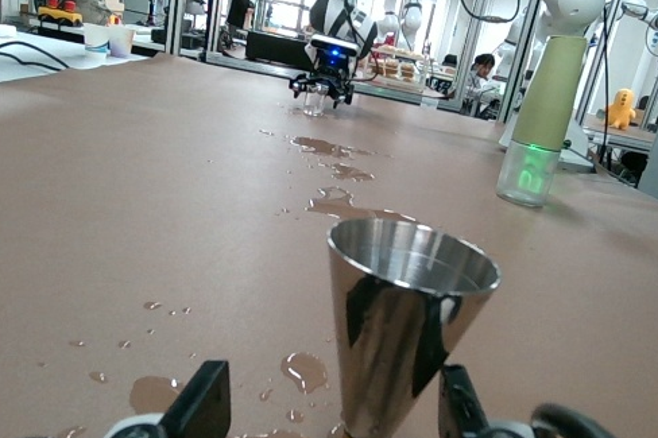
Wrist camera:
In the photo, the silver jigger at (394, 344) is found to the right of the gripper.
